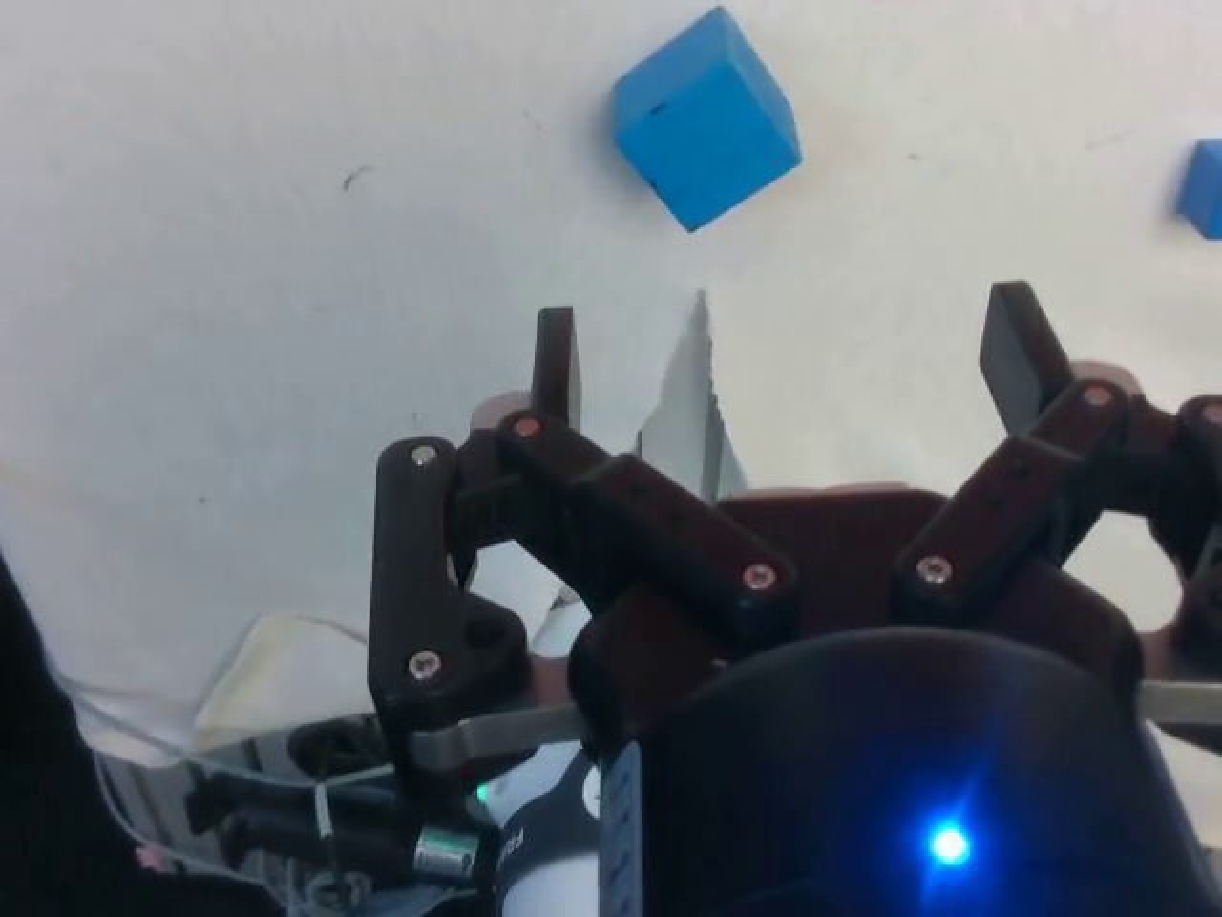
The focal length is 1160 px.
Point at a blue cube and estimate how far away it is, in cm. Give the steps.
Location: (707, 128)
Endpoints: (654, 51), (750, 194)
Size in the image = sqrt((750 - 654)**2 + (194 - 51)**2) = 172 px
Actual size ~ 6.5 cm
Depth = focal length * actual size / size in the image = 1160 * 6.5 / 172 = 43.8 cm
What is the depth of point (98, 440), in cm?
57.8
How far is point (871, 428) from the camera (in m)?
0.553
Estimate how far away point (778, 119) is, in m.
0.410
